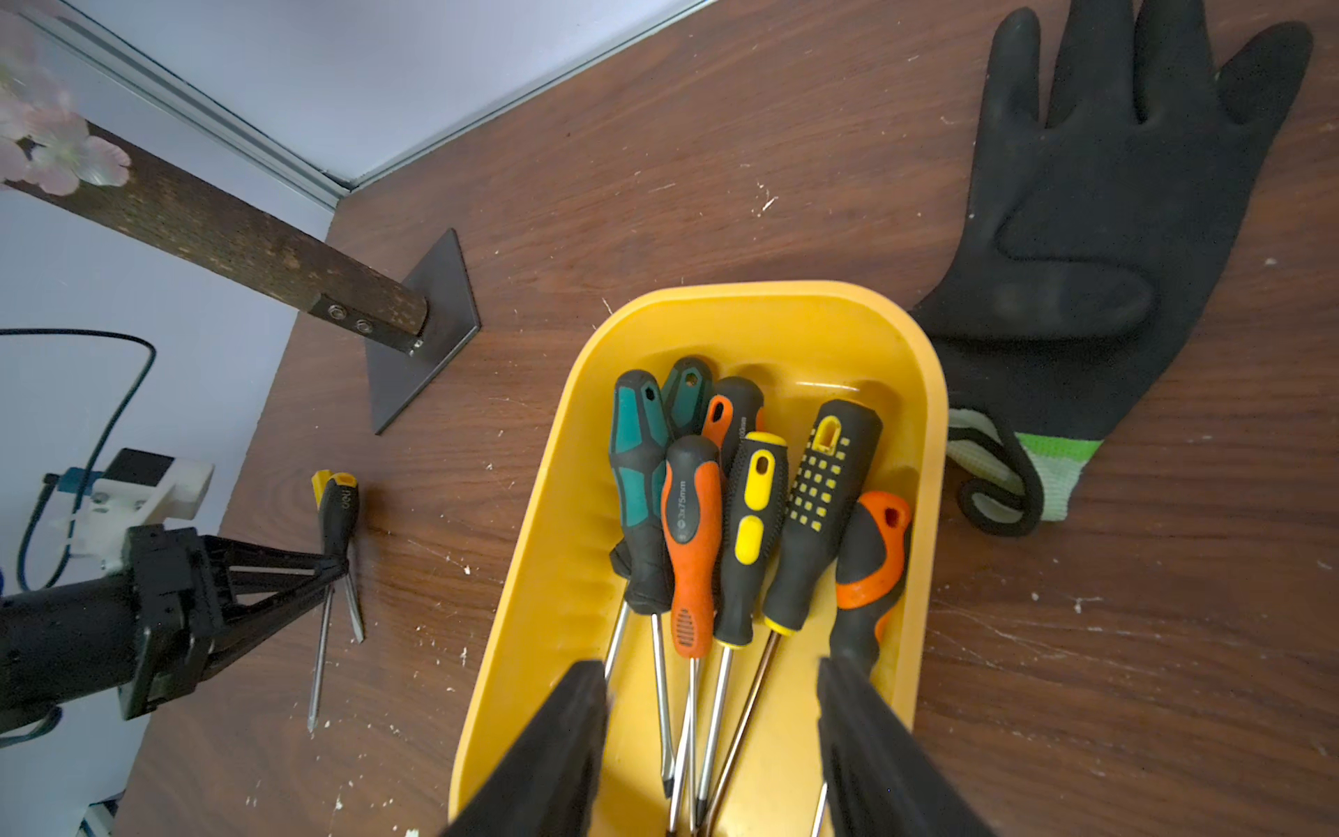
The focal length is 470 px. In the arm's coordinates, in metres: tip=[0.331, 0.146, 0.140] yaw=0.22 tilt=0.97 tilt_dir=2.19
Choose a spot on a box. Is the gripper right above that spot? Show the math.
Box: pixel (934, 404)
Going straight down, the gripper lands at: (851, 664)
Gap right in the image ~ 0.048 m
Gap up in the image ~ 0.073 m
Image right, in the arm's axes = (cos(yaw), sin(yaw)) = (cos(0.22), sin(0.22)) = (0.976, 0.218)
Image up, in the arm's axes = (-sin(yaw), cos(yaw)) = (-0.218, 0.976)
Move = gap right * image right + gap up * image up = 0.048 * (0.976, 0.218) + 0.073 * (-0.218, 0.976) = (0.031, 0.082) m
Goal = tip + move = (0.331, 0.146) + (0.031, 0.082) = (0.362, 0.228) m
Length of the move = sqrt(0.031**2 + 0.082**2) = 0.088 m
Lined up (within 0.02 m)? 0.088 >= 0.02, so no
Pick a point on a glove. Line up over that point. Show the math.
Glove: pixel (1087, 254)
Going straight down, the gripper lands at: (851, 664)
Gap right in the image ~ 0.111 m
Gap up in the image ~ 0.140 m
Image right, in the arm's axes = (cos(yaw), sin(yaw)) = (cos(0.22), sin(0.22)) = (0.976, 0.218)
Image up, in the arm's axes = (-sin(yaw), cos(yaw)) = (-0.218, 0.976)
Move = gap right * image right + gap up * image up = 0.111 * (0.976, 0.218) + 0.140 * (-0.218, 0.976) = (0.078, 0.161) m
Goal = tip + move = (0.331, 0.146) + (0.078, 0.161) = (0.409, 0.307) m
Length of the move = sqrt(0.078**2 + 0.161**2) = 0.179 m
Lined up before the move (within 0.02 m)? 0.179 >= 0.02, so no
